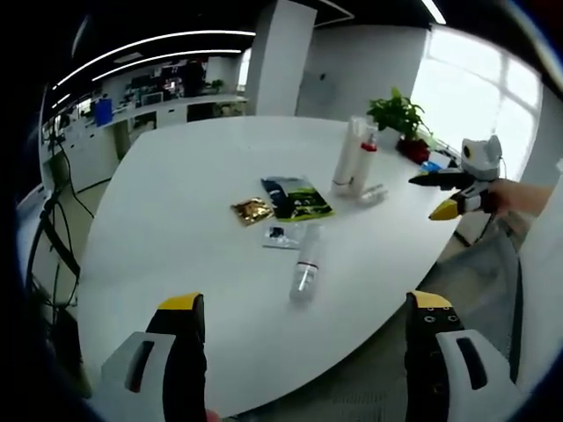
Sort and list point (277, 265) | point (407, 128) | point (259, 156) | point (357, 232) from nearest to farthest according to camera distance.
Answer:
1. point (277, 265)
2. point (357, 232)
3. point (259, 156)
4. point (407, 128)

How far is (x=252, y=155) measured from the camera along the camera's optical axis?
530mm

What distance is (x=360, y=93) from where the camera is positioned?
2.257 metres

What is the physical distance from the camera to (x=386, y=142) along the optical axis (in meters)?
0.947

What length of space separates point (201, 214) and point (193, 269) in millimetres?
119

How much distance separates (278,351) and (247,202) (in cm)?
26.7

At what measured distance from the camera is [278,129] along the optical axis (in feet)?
2.694

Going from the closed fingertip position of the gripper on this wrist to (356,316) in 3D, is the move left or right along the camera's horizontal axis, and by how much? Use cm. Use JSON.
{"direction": "right", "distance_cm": 7.7}

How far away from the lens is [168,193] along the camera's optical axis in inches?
13.02

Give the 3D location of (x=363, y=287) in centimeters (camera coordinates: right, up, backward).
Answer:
(9.4, -10.4, -24.7)

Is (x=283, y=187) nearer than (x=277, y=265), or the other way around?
(x=277, y=265)

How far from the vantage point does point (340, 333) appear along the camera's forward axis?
0.189 meters

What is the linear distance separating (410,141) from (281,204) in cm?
101.0

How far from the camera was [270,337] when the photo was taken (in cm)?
17.6

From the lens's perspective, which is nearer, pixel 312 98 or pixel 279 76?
pixel 279 76

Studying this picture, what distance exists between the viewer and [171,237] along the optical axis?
0.822 feet

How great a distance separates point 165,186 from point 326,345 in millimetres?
439

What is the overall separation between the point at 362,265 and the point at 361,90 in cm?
289.0

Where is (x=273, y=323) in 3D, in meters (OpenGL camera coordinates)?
(-0.031, -0.124, -0.189)

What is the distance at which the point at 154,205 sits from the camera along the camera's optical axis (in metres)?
0.296

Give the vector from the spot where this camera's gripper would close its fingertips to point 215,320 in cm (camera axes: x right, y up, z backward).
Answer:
(-9.4, -7.0, -5.2)

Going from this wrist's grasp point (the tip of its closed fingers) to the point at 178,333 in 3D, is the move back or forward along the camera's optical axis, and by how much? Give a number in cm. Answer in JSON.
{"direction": "back", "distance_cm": 6.6}

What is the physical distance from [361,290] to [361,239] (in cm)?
10.7

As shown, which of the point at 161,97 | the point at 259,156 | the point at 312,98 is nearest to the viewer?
the point at 259,156

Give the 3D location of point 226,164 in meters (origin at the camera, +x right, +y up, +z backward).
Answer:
(-0.197, 0.140, -0.462)

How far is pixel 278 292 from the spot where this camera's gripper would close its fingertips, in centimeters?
11.2

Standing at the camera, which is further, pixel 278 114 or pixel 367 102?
pixel 278 114
